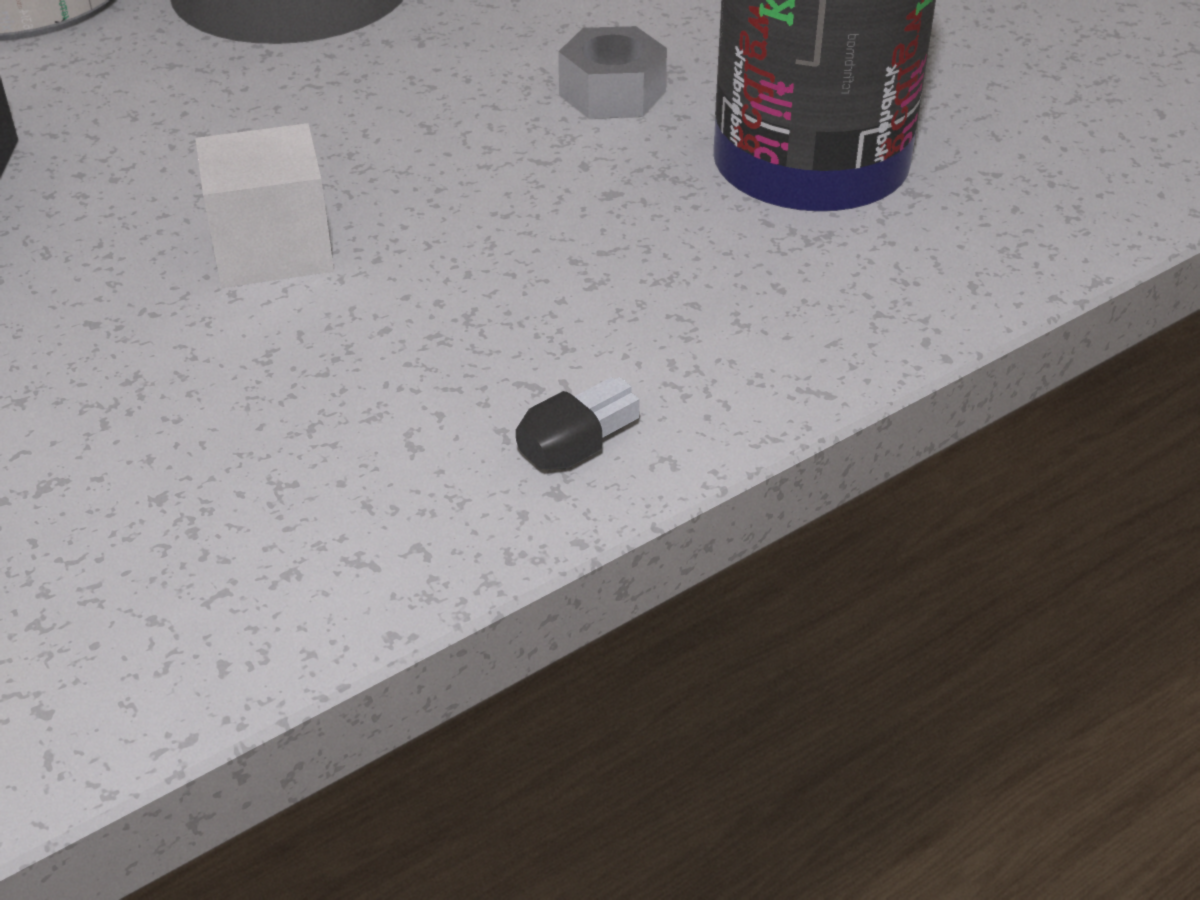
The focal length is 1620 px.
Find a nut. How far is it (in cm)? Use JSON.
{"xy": [612, 72], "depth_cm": 53.8}
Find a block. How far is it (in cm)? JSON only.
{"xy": [264, 205], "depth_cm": 46.3}
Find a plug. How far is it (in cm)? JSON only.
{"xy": [575, 423], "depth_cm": 41.4}
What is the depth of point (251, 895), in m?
1.319
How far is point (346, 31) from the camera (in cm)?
59.2
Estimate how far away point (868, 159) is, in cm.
49.8
